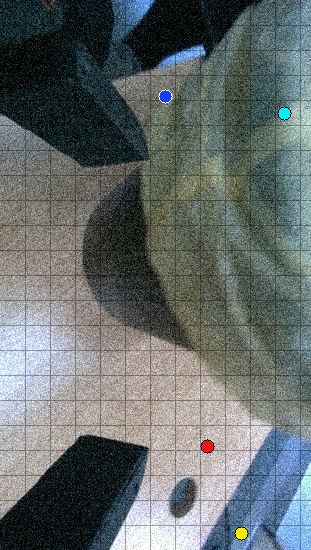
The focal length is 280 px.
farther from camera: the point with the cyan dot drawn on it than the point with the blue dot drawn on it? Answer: No.
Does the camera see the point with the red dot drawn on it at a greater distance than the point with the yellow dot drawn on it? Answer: No.
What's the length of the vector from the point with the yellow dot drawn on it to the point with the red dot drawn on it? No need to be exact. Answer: 139 centimetres.
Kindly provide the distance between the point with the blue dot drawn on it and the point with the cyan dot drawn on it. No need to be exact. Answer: 36 centimetres.
